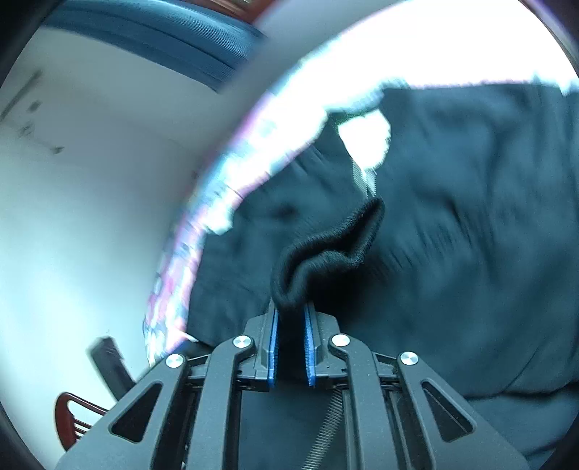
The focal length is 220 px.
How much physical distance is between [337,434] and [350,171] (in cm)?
22.0

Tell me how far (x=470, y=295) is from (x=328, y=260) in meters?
0.084

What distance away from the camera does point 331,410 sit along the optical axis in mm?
120

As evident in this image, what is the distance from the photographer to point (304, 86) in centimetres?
36.4

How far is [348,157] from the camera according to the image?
0.210 metres

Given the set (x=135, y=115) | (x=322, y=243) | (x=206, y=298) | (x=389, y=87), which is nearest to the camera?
(x=322, y=243)

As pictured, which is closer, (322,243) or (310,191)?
(322,243)

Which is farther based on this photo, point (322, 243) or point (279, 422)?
point (279, 422)

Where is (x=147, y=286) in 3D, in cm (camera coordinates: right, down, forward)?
(-73.7, 21.0, 95.1)

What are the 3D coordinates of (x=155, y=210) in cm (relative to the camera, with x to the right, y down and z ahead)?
(-72.4, -18.3, 101.2)

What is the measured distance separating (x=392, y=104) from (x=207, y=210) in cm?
47.7

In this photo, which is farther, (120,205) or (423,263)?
(120,205)

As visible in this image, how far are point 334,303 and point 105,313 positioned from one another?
115.7 centimetres

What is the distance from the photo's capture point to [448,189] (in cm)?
12.0

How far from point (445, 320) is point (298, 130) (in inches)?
12.78

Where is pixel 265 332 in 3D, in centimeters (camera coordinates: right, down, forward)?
(-1.2, 3.7, 9.0)

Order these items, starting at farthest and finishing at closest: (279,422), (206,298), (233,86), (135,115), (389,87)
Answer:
(135,115) → (233,86) → (206,298) → (389,87) → (279,422)

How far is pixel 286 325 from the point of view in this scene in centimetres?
10.5

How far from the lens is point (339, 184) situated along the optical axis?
0.676 feet

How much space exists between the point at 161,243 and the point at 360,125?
1.122 meters

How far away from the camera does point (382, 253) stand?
147 mm

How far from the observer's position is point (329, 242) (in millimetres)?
118

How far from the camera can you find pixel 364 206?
0.398 feet
